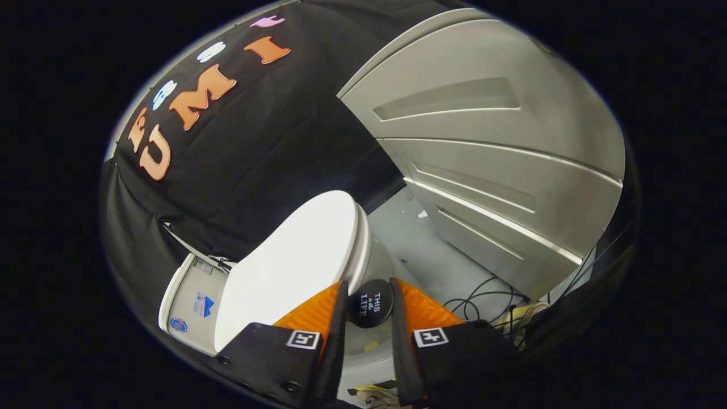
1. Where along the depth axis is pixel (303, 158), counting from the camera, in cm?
77.4 cm
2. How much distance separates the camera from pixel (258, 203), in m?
0.817 m
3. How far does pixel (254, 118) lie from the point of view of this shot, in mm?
584 mm
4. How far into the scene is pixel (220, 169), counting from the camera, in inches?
25.3 in
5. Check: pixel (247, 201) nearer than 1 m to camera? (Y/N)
Y
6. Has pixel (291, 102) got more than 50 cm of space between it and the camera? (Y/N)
Y
